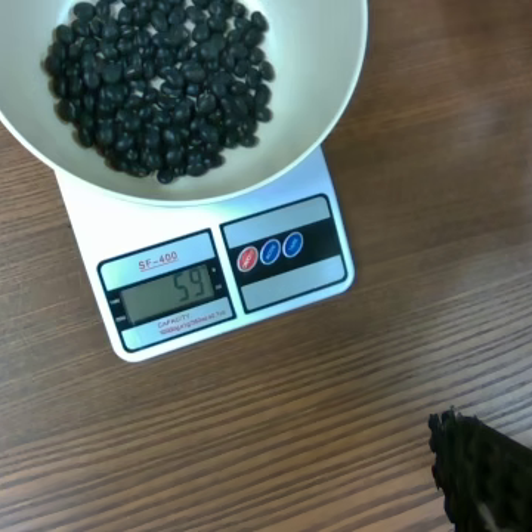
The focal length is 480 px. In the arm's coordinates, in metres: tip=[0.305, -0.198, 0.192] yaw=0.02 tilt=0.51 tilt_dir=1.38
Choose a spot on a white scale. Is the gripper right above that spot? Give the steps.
White scale: pixel (203, 268)
Where the gripper would land: (183, 336)
Error right in the picture: about 0.011 m
Error up in the picture: about 0.040 m
Picture right, in the arm's axes = (cos(yaw), sin(yaw)) = (cos(0.02), sin(0.02)) = (1.000, 0.020)
Picture up, in the arm's axes = (-sin(yaw), cos(yaw)) = (-0.020, 1.000)
Move = error right * picture right + error up * picture up = 0.011 * (1.000, 0.020) + 0.040 * (-0.020, 1.000) = (0.010, 0.040) m
Goal = tip + move = (0.305, -0.198) + (0.010, 0.040) = (0.315, -0.158) m
Distance to move = sqrt(0.010^2 + 0.040^2) = 0.041 m
Lined up (within 0.02 m)? 0.041 >= 0.02, so no
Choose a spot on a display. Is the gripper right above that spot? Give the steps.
Display: pixel (154, 297)
Where the gripper would land: (183, 336)
Error right in the picture: about -0.017 m
Error up in the picture: about 0.022 m
Picture right, in the arm's axes = (cos(yaw), sin(yaw)) = (cos(0.02), sin(0.02)) = (1.000, 0.020)
Picture up, in the arm's axes = (-sin(yaw), cos(yaw)) = (-0.020, 1.000)
Move = error right * picture right + error up * picture up = -0.017 * (1.000, 0.020) + 0.022 * (-0.020, 1.000) = (-0.017, 0.022) m
Goal = tip + move = (0.305, -0.198) + (-0.017, 0.022) = (0.288, -0.176) m
Distance to move = sqrt((-0.017)^2 + 0.022^2) = 0.028 m
Lined up (within 0.02 m)? 0.028 >= 0.02, so no
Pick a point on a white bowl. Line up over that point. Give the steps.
White bowl: pixel (315, 43)
Where the gripper would land: (183, 336)
Error right in the picture: about 0.061 m
Error up in the picture: about 0.151 m
Picture right, in the arm's axes = (cos(yaw), sin(yaw)) = (cos(0.02), sin(0.02)) = (1.000, 0.020)
Picture up, in the arm's axes = (-sin(yaw), cos(yaw)) = (-0.020, 1.000)
Move = error right * picture right + error up * picture up = 0.061 * (1.000, 0.020) + 0.151 * (-0.020, 1.000) = (0.058, 0.152) m
Goal = tip + move = (0.305, -0.198) + (0.058, 0.152) = (0.363, -0.046) m
Distance to move = sqrt(0.058^2 + 0.152^2) = 0.163 m
Lined up before moving (within 0.02 m)? 0.163 >= 0.02, so no
